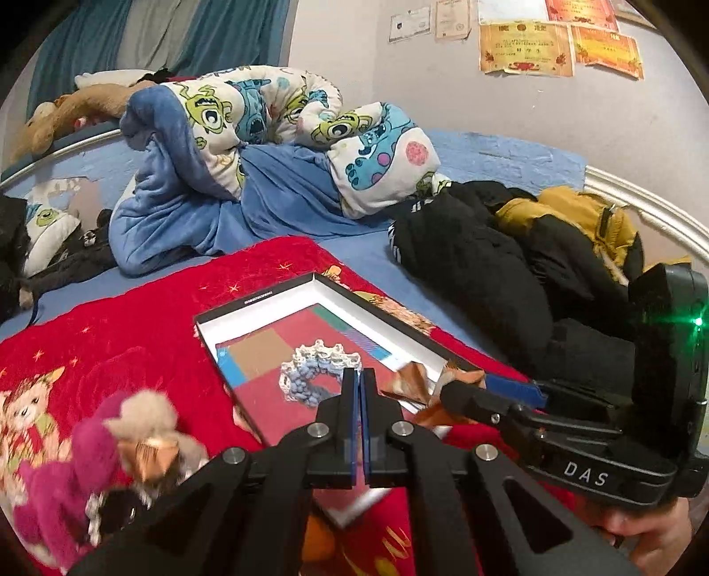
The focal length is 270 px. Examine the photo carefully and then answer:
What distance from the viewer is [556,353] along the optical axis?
269 mm

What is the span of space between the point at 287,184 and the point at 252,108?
1.007 feet

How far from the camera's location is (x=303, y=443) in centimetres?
7.3

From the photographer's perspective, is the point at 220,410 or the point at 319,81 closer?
the point at 220,410

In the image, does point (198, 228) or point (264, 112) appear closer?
point (198, 228)

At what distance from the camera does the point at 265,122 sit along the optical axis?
0.77 m

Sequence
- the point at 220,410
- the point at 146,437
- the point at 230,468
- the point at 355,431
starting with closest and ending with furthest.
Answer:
the point at 230,468 → the point at 355,431 → the point at 146,437 → the point at 220,410

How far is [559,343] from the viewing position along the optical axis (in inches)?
10.75

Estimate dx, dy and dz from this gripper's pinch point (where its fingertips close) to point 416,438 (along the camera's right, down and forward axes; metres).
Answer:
(0.019, 0.006, -0.057)

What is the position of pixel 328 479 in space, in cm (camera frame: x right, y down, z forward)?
(-0.8, 5.0, 6.6)

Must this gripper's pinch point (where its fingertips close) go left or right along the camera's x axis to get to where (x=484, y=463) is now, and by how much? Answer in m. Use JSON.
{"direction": "right", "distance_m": 0.036}

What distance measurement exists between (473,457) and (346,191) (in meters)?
0.80

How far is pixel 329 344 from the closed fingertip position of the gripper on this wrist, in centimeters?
21.7

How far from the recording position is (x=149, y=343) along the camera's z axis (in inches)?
12.79

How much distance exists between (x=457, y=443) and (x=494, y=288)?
20.7cm

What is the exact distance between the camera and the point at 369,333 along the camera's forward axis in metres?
0.36

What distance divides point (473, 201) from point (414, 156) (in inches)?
12.59

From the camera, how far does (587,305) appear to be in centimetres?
29.0

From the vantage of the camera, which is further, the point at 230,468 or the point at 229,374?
the point at 229,374

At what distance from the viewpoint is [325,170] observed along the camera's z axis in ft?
2.62

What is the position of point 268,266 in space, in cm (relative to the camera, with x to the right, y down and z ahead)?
(-18.3, -7.8, 54.9)

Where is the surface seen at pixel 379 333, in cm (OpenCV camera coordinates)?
(3.2, 4.0, 36.0)

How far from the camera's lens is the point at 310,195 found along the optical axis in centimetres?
76.1

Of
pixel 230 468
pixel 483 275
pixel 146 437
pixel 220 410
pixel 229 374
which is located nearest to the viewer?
pixel 230 468

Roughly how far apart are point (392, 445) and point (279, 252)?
57.5 cm

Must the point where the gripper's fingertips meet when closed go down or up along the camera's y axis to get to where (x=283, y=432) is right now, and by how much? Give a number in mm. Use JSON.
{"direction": "down", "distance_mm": 87}

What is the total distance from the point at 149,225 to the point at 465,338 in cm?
75.3
